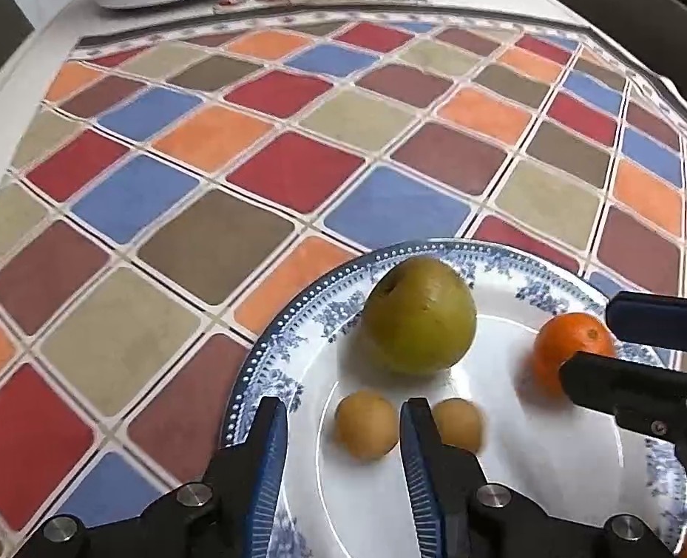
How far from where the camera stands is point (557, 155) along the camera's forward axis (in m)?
0.323

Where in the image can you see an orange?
(571, 350)

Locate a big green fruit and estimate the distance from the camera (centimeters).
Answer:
(421,317), 17.2 centimeters

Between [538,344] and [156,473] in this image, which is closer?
[156,473]

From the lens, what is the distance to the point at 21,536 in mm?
142

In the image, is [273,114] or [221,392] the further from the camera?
[273,114]

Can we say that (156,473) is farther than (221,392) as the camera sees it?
No

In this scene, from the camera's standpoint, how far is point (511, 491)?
0.248 ft

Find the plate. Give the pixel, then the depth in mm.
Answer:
(526, 267), 231 mm

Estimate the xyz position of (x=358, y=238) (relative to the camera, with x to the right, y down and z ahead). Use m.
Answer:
(0.008, -0.023, 0.256)

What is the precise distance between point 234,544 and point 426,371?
12.7 cm

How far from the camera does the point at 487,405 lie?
0.194 meters

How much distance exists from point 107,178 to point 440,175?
0.752 feet

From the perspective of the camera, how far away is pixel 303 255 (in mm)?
246

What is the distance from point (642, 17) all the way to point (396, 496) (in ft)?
2.631

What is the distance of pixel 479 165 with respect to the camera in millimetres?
304

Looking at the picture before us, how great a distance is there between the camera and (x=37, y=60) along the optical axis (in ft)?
1.387

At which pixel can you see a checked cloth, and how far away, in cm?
(275,164), 29.3 cm

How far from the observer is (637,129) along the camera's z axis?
374mm

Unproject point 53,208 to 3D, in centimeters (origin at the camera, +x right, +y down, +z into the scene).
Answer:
(-19.8, -5.0, 26.4)

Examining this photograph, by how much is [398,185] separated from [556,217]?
0.356 ft
